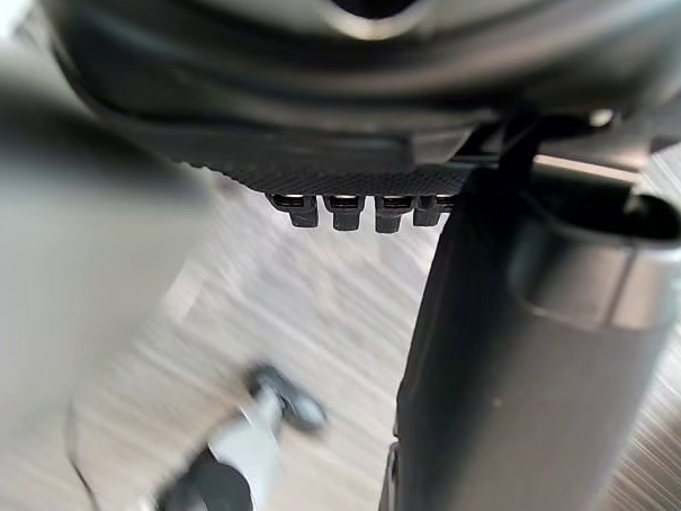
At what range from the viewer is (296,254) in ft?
2.021

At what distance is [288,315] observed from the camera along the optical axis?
24.83 inches

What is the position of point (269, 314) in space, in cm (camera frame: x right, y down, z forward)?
(-13.0, 11.0, 62.7)

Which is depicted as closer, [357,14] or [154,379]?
[357,14]

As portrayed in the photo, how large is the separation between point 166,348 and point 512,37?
68.8cm

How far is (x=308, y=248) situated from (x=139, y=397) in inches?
16.23

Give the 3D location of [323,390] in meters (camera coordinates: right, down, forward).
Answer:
(-0.033, 0.271, 0.663)

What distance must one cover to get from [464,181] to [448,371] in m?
0.035

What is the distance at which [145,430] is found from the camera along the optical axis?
2.082 feet

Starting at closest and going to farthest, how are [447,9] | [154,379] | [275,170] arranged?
[447,9] < [275,170] < [154,379]

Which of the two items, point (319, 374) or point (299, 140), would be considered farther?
point (319, 374)

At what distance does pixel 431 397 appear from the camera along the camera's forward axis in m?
0.059

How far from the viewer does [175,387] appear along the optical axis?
626 mm

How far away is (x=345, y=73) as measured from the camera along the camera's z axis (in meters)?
0.045

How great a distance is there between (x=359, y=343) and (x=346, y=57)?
647 millimetres

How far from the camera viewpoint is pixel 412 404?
0.210 ft

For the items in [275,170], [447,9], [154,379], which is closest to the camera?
[447,9]

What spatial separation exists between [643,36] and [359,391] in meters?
0.704

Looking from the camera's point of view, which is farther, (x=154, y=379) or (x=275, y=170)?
(x=154, y=379)

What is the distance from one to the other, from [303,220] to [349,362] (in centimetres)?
58.2

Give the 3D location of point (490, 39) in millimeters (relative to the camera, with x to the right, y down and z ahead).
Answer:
(18, -26, 41)

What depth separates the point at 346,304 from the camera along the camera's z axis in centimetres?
64.1

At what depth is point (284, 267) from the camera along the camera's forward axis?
61.7 centimetres
